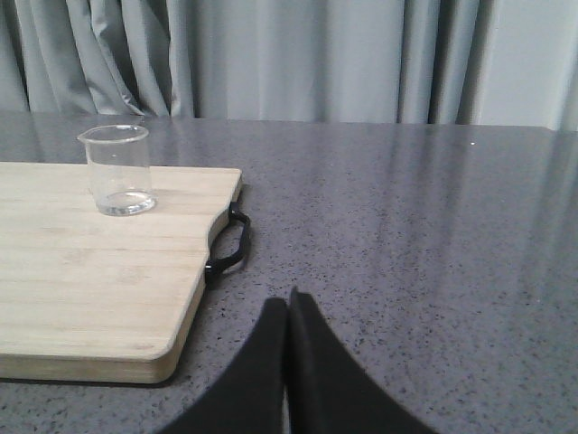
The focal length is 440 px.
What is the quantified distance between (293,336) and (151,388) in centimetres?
14.7

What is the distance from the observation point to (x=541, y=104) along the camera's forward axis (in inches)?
28.44

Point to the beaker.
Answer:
(116, 168)

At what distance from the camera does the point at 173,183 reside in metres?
0.41

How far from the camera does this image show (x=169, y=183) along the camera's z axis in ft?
1.36

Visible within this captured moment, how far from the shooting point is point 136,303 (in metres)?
0.24

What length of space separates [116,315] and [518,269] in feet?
0.87

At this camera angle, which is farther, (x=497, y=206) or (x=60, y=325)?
(x=497, y=206)

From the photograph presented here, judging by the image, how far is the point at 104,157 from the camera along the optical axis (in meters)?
0.33

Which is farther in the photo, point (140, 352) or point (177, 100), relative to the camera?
point (177, 100)

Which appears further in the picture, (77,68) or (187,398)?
(77,68)

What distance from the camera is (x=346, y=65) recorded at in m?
0.73

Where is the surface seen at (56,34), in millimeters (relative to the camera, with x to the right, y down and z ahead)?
(-378, -277, 715)

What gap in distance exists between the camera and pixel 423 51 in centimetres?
70.1

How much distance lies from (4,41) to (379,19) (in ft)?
2.01

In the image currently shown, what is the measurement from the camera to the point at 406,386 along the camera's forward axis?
21.5 centimetres

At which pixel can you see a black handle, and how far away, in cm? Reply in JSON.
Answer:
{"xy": [228, 247], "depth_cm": 33.7}

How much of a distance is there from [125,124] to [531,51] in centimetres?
64.3

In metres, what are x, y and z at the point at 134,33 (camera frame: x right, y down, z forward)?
(-0.248, -0.272, 0.699)
